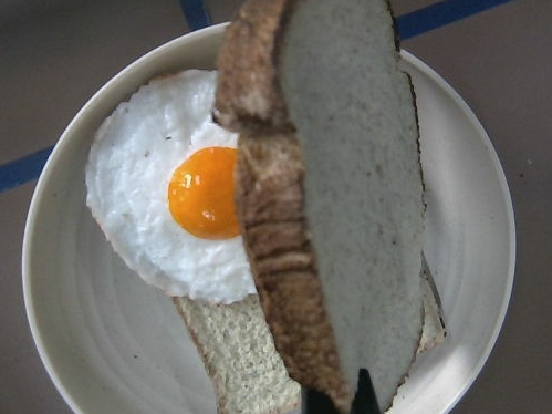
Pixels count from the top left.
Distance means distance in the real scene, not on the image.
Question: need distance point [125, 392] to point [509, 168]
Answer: About 19.9 cm.

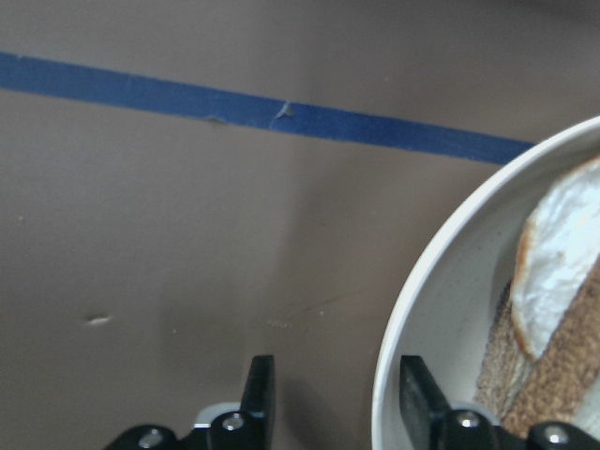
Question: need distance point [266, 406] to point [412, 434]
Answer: About 5.0 cm.

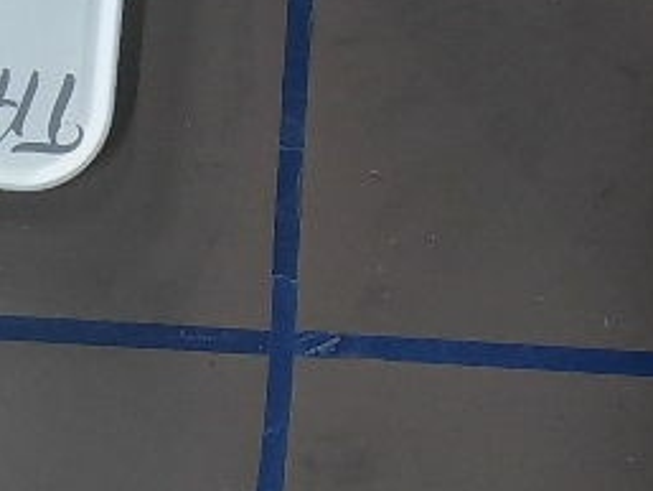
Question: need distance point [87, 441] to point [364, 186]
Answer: About 14.8 cm.

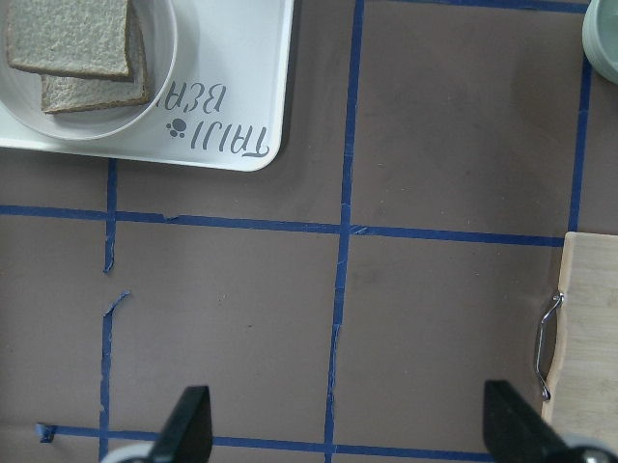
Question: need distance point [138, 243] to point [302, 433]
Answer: About 26.7 cm.

